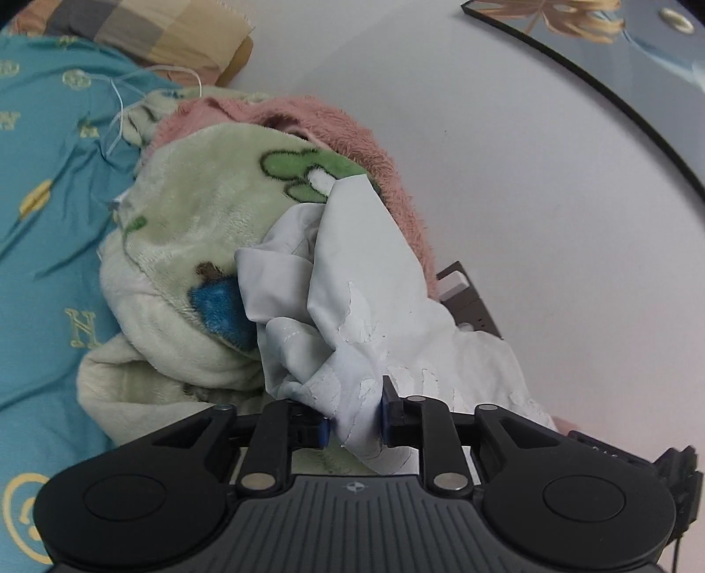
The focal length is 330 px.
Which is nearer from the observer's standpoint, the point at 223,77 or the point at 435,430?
the point at 435,430

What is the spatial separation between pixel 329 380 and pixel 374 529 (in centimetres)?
6.7

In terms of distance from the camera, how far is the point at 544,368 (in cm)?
50.5

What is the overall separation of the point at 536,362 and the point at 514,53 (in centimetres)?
74.5

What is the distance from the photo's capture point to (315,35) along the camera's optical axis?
0.89 meters

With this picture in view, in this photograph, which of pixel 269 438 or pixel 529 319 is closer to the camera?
pixel 269 438

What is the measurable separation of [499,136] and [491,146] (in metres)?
0.03

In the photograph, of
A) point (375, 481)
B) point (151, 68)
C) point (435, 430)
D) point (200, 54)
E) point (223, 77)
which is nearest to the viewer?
point (375, 481)

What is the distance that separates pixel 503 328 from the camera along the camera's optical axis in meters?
0.56

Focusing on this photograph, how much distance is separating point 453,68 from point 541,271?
587 mm

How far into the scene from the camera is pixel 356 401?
118 millimetres

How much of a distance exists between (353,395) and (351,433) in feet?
0.05

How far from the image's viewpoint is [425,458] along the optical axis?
0.07 m

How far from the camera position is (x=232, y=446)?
0.08 m

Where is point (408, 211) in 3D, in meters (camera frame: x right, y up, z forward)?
(0.068, 0.123, 0.408)

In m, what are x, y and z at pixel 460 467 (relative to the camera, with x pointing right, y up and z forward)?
(0.023, -0.035, 0.064)

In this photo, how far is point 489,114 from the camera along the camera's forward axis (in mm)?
610

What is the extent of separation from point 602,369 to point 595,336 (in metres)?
0.06

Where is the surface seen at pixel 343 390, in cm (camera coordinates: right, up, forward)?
(-0.4, -3.0, 11.6)

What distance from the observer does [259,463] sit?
0.217ft

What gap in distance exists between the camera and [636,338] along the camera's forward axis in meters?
0.41

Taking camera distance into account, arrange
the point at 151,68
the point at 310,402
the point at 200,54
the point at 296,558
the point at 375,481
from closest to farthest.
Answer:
1. the point at 296,558
2. the point at 375,481
3. the point at 310,402
4. the point at 151,68
5. the point at 200,54

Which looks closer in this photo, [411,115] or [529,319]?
[529,319]
